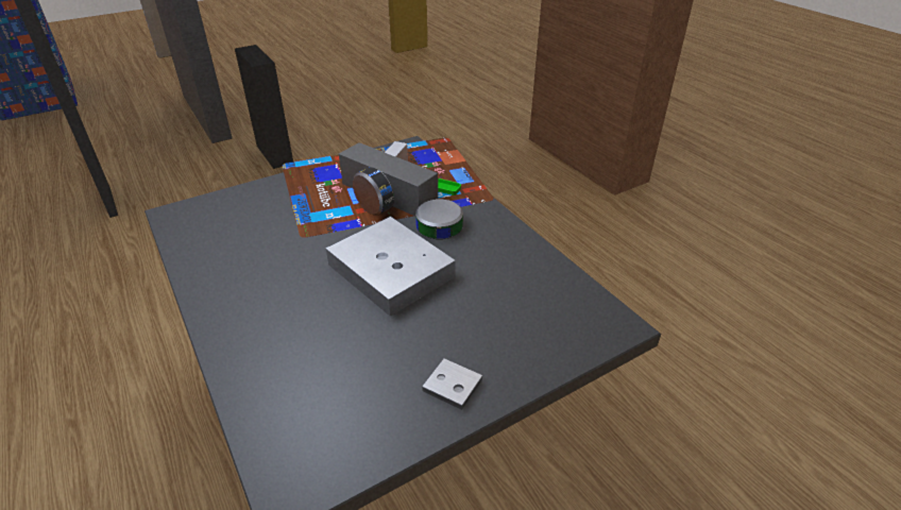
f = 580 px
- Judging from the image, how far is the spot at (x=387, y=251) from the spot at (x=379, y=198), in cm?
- 14 centimetres
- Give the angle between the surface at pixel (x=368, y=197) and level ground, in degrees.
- 90 deg
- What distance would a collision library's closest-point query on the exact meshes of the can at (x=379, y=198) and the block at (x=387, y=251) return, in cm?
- 4 centimetres
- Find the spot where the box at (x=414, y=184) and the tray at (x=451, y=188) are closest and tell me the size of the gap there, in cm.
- 3 centimetres
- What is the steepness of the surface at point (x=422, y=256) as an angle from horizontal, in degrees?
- 0 deg
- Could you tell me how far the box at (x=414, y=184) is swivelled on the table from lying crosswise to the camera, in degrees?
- 37 deg
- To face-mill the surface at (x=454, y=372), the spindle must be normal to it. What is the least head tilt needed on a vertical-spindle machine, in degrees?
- 0 deg
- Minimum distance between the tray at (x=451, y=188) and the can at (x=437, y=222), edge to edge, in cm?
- 7 centimetres
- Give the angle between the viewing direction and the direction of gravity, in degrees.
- 52 deg
